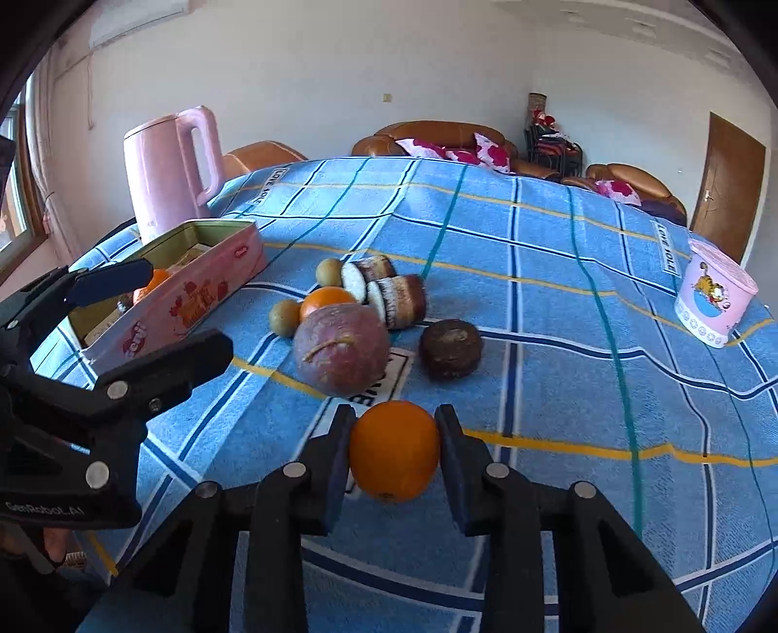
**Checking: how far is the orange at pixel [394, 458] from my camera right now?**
9.3 centimeters

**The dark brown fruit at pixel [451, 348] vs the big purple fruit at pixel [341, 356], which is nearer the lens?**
The big purple fruit

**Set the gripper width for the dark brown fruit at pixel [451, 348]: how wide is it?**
3.5 centimeters

